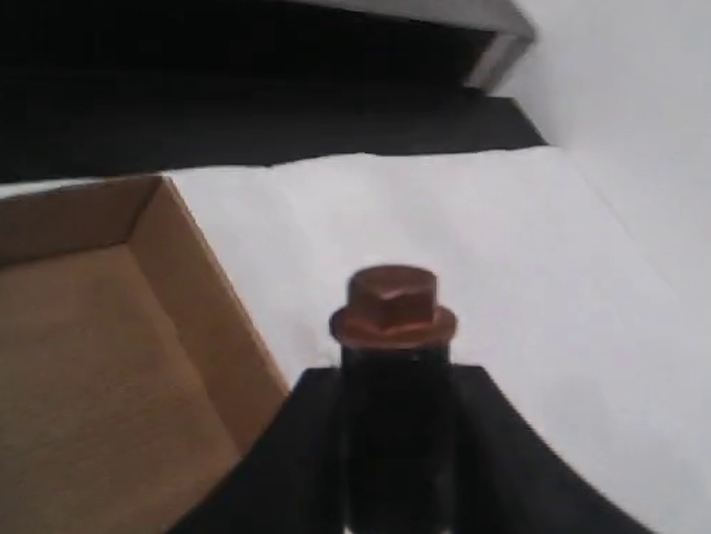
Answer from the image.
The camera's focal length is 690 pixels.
Along the camera's viewing axis, the spot at pixel (107, 307) is 0.318 metres out.
Measured from the camera, the spot at pixel (33, 429) is 0.275 metres away.
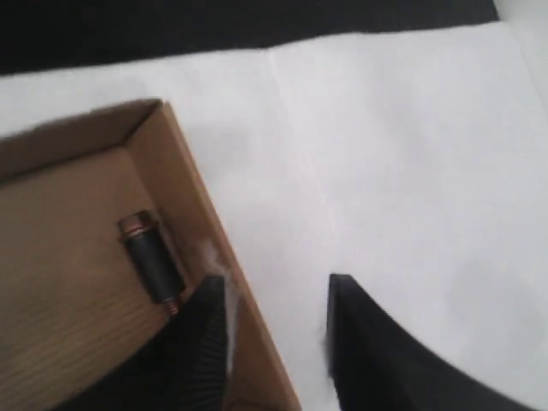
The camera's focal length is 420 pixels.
Along the camera's viewing axis, the spot at pixel (255, 144) is 0.362 metres out.
Measured from the camera, the spot at pixel (115, 181) is 0.316 metres away.
